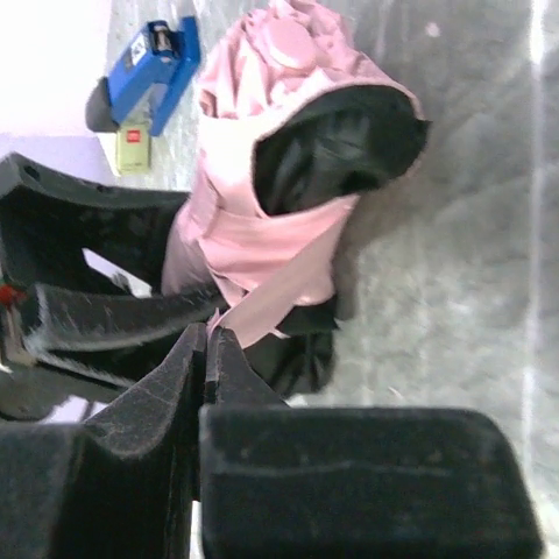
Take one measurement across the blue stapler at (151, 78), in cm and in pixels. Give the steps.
True span ≈ 5.1 cm
Edges: (118, 59), (180, 95)
Span in the image = sqrt((180 - 118)^2 + (95 - 59)^2) = 72 px
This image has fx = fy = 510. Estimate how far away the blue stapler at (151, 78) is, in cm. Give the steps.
Depth = focal length * true span / span in the image = 510 * 5.1 / 72 = 36.1 cm
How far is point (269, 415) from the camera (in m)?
0.034
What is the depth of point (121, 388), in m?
0.193
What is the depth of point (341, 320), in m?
0.217
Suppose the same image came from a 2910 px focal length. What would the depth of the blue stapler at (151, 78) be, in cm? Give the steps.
Depth = focal length * true span / span in the image = 2910 * 5.1 / 72 = 206.1 cm
